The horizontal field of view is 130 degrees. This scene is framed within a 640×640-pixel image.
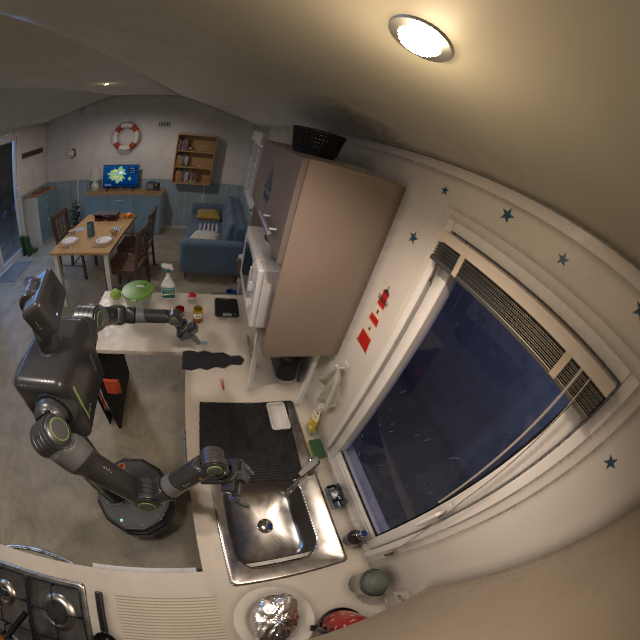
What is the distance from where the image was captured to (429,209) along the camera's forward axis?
2.287ft

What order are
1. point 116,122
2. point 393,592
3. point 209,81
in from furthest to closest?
1. point 116,122
2. point 209,81
3. point 393,592

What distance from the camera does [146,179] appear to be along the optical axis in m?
4.00

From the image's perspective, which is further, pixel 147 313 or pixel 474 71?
pixel 147 313

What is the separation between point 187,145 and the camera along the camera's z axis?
378.8cm

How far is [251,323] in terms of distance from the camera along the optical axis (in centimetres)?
111.3

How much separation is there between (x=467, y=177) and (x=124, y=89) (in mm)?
4437

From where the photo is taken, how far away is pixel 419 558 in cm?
61.8

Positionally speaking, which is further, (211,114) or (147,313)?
(211,114)

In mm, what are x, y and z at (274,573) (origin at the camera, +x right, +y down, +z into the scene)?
(-169, 943, 740)

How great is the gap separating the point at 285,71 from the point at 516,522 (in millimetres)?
1219

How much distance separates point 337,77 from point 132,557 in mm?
2456

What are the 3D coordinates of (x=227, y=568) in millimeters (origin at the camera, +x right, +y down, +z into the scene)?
(-337, 906, 706)

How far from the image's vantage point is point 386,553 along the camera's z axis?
75.4 centimetres

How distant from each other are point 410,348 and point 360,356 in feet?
0.84

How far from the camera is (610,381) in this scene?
0.26 m

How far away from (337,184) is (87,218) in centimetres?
396.4

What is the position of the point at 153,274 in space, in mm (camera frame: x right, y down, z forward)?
(-2339, -639, 3455)

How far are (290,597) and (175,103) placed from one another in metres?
5.82

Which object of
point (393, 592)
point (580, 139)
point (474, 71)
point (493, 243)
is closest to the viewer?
point (580, 139)

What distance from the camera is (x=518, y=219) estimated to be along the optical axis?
0.45 m

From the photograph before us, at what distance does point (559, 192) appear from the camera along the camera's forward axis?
30.3 cm

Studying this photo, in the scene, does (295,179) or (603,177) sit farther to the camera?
(295,179)
